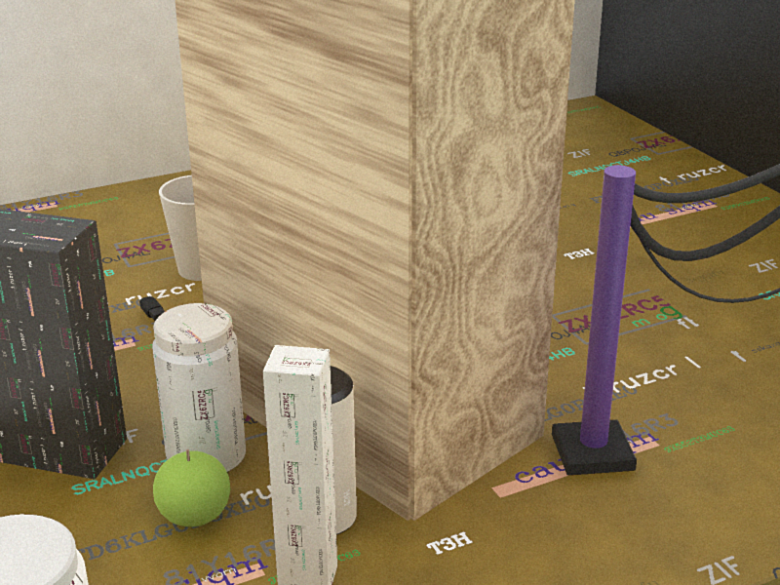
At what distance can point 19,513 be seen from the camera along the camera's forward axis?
3.142ft

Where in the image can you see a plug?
(151,307)

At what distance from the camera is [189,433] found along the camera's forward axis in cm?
96.6

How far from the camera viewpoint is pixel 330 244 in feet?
2.928

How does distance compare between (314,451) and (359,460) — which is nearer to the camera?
(314,451)

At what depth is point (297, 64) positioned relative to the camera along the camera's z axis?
2.772 feet

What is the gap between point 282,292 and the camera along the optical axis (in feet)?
3.163

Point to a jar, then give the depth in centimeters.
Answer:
[199, 382], 94.2 centimeters

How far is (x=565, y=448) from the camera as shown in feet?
3.300

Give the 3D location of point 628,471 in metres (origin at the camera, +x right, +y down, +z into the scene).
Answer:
(0.203, 0.153, 1.001)

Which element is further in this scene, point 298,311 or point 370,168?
point 298,311

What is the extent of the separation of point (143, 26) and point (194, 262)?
0.356 m

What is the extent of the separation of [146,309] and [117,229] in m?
0.224

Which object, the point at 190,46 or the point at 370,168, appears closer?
the point at 370,168

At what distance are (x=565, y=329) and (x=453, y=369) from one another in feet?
1.064

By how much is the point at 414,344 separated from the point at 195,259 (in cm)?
48.5

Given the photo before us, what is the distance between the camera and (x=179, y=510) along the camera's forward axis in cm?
91.2

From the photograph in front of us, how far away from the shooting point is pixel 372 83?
2.602 ft

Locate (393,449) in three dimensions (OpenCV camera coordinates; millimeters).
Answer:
(3, 124, 927)
